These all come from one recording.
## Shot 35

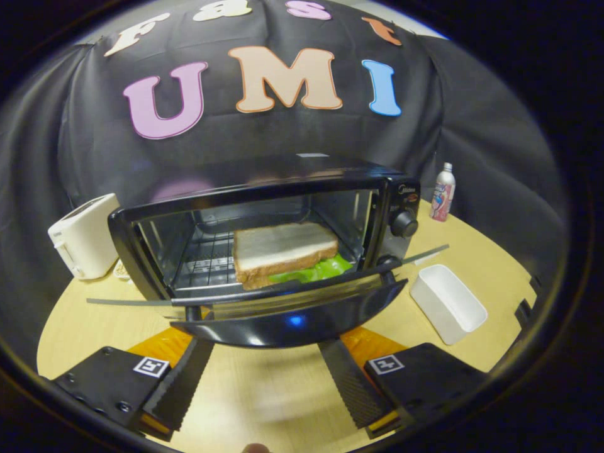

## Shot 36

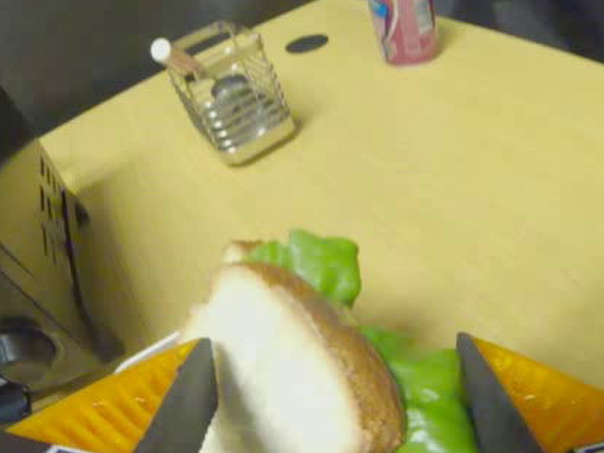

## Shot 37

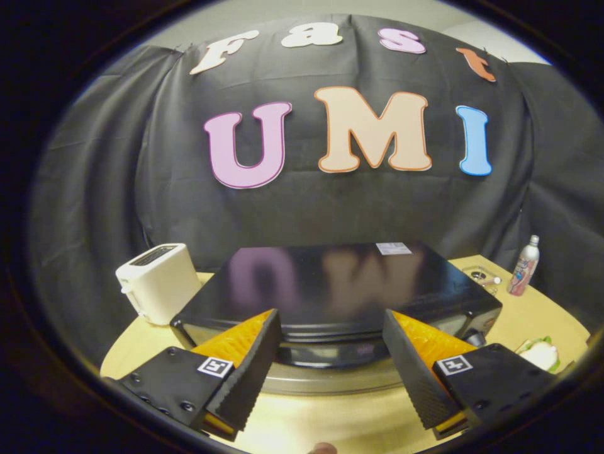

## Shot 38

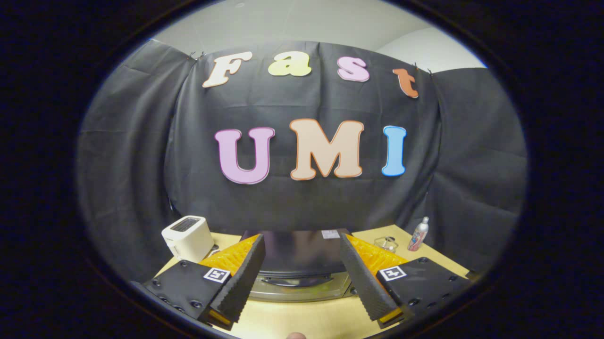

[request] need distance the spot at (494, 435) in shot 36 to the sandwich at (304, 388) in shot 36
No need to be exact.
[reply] 5 centimetres
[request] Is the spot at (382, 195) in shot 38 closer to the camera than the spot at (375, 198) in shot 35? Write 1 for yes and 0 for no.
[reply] 0
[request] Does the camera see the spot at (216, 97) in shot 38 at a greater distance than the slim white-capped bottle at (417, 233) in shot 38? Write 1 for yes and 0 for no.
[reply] 1
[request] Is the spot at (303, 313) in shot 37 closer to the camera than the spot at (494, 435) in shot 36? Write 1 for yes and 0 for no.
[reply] 0
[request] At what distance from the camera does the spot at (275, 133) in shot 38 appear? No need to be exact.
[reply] 66 centimetres
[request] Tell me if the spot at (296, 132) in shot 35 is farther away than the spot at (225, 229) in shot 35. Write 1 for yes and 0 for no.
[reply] 1
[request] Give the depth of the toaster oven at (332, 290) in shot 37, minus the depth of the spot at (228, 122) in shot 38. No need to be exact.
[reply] -44 centimetres
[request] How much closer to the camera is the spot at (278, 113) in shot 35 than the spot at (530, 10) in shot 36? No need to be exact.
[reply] 18 centimetres
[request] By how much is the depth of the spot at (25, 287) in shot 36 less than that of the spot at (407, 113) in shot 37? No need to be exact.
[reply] 27 centimetres
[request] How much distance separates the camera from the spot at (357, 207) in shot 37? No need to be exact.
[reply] 58 centimetres
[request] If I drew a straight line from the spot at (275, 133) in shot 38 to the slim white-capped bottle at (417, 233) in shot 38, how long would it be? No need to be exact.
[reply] 81 centimetres
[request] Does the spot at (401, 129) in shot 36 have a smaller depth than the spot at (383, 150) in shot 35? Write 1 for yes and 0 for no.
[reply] 1
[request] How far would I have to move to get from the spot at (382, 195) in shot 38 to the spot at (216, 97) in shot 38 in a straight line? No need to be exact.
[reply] 107 centimetres
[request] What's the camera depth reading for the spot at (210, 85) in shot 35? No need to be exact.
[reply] 43 centimetres
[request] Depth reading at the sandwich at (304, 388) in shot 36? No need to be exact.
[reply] 12 centimetres
